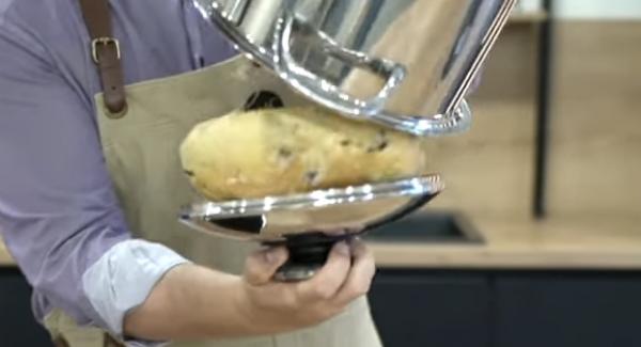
Question: Length of the bread dough (longest side)? Reply in plain English.
Answer: Along its longest axis, the bread dough measures 0.24m.

Question: How long is it, the serving lid? Reply in plain English.
Answer: The maximum extent of the serving lid is roughly 0.25m.

Question: Between the bread dough seen at [294, 154] and the serving lid seen at [313, 210], how far is it? Reply in plain English.
Answer: The Euclidean distance from the serving lid seen at [313, 210] to the bread dough seen at [294, 154] measures 0.06m.

